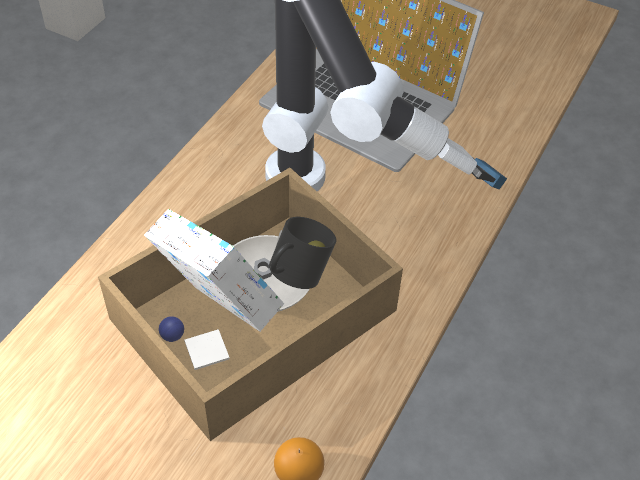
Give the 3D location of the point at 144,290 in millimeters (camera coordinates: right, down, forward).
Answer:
(-303, 87, 1533)

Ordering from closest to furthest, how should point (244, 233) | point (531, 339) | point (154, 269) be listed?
point (154, 269) → point (244, 233) → point (531, 339)

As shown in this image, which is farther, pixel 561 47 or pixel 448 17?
pixel 561 47

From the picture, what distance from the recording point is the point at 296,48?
1483 millimetres

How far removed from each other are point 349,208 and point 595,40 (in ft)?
2.62

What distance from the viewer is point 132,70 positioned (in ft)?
10.08

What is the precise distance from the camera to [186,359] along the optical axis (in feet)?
4.88

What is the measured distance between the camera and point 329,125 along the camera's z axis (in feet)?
6.07

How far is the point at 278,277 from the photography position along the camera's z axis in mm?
1493

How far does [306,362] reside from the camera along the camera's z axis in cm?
145.0

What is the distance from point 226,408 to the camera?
1361mm

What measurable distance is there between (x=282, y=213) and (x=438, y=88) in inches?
18.93

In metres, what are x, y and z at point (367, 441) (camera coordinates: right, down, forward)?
(0.075, 0.317, 1.401)

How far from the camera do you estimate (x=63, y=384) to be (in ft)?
4.77

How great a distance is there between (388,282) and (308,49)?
413 millimetres

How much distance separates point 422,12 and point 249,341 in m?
0.79

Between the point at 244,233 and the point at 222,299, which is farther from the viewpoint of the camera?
the point at 244,233

